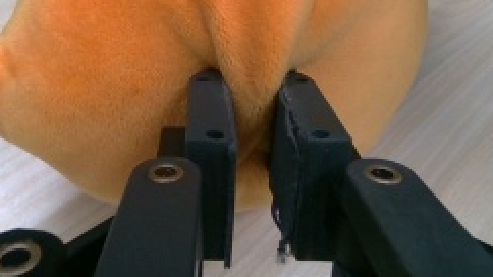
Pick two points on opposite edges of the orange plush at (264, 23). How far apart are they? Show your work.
Real size ≈ 12.3 cm
Edge pixels: (9, 23), (424, 23)
Size in the image = 424 - 9 = 415 px
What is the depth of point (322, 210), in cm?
7.9
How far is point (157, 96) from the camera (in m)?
0.102
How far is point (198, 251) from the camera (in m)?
0.061
